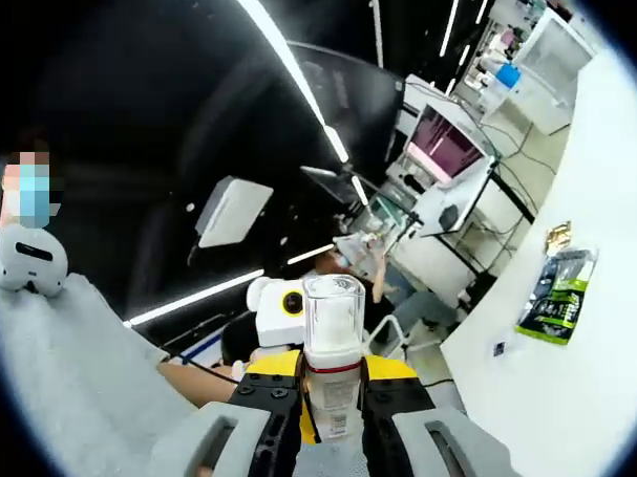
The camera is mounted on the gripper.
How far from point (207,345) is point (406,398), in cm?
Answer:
Approx. 520.4cm
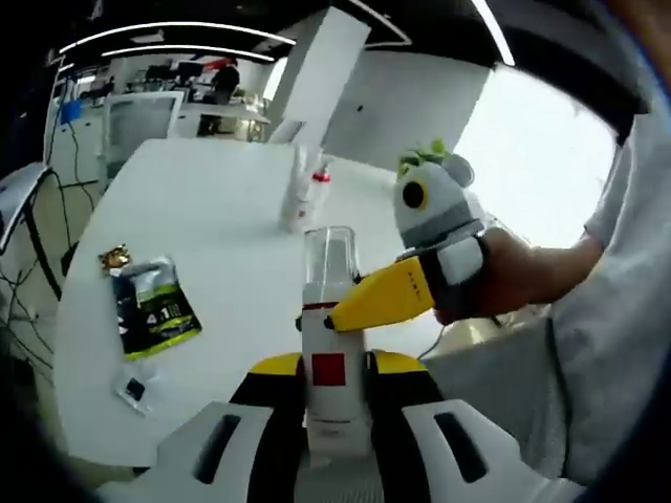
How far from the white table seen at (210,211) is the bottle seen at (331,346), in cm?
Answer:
Approx. 45.3cm
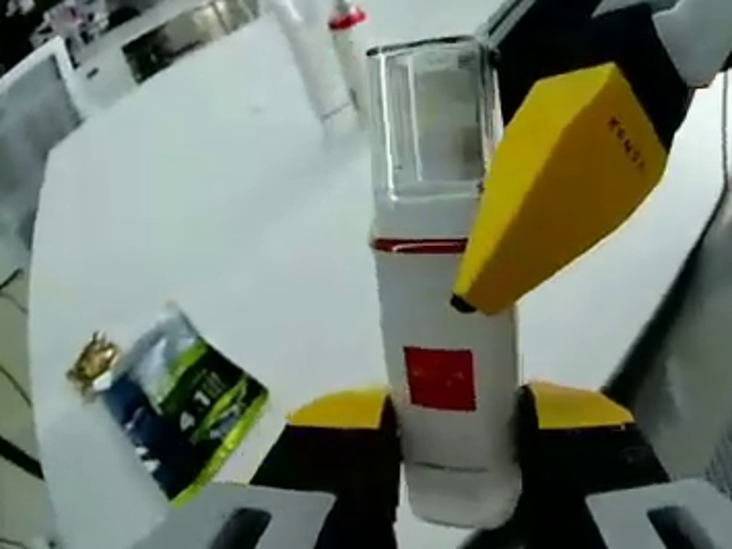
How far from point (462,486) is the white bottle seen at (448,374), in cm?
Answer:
Approx. 3.0cm
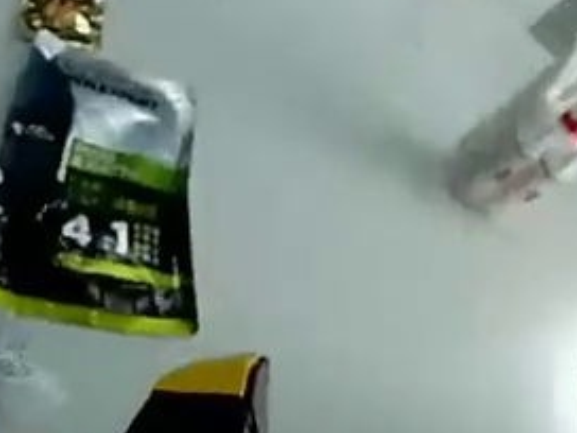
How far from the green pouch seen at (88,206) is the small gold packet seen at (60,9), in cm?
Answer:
Approx. 13.9cm
